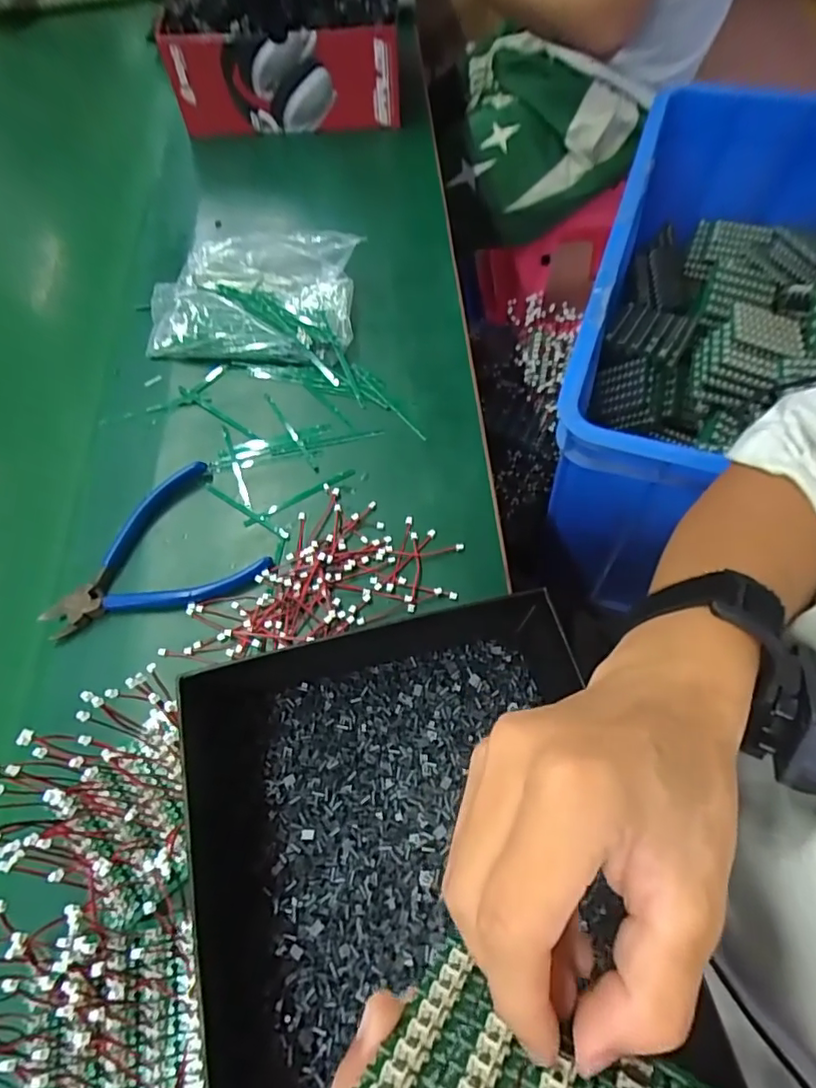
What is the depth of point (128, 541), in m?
0.388
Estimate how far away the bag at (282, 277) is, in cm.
49.6
